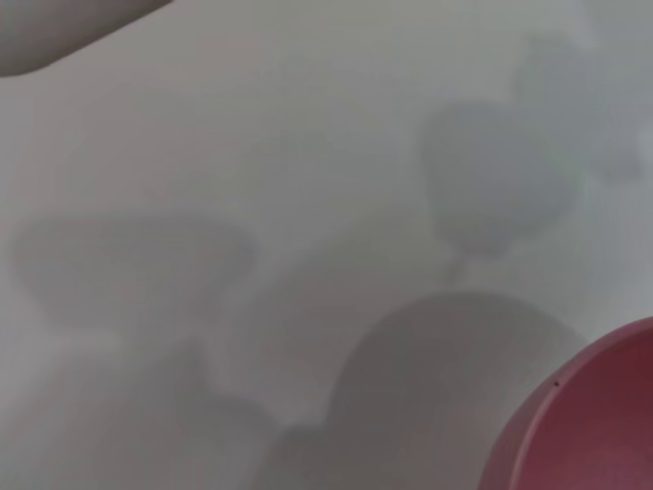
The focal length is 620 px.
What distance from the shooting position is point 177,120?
0.312m

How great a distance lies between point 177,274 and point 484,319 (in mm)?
144

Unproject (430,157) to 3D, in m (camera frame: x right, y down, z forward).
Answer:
(0.057, -0.047, 0.322)

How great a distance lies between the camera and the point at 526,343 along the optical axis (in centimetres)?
29.2

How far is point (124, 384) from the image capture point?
0.864ft

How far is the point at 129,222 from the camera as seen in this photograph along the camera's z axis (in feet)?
0.950

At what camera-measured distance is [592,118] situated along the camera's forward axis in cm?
34.4

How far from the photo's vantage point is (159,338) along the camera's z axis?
272 millimetres

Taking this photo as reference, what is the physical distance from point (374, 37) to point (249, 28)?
6.9 cm

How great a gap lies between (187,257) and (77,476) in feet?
0.329

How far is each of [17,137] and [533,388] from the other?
0.268 metres

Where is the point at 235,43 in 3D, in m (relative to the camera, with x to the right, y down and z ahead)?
(-0.045, -0.109, 0.334)

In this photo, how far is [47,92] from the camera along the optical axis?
310 millimetres

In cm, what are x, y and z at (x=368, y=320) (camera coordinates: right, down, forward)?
(2.3, 3.3, 28.7)

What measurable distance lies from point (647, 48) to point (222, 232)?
27.2 cm

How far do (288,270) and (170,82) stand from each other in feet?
0.385

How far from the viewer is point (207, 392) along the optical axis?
10.48 inches

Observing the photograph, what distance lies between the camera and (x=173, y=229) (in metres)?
0.291
